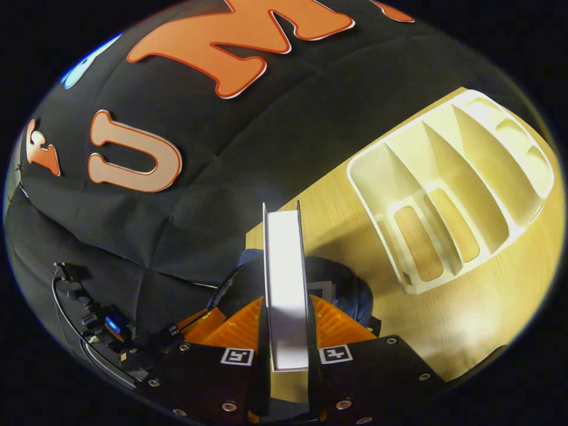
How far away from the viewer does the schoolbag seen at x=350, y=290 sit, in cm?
32.8 centimeters
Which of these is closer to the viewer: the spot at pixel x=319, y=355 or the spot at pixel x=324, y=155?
the spot at pixel x=319, y=355
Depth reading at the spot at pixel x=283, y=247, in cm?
14.6 centimeters
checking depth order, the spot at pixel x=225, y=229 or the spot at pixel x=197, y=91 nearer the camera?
the spot at pixel x=197, y=91
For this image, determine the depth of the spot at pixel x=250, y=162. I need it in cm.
47.1 centimeters
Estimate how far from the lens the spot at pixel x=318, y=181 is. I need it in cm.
59.5 centimeters
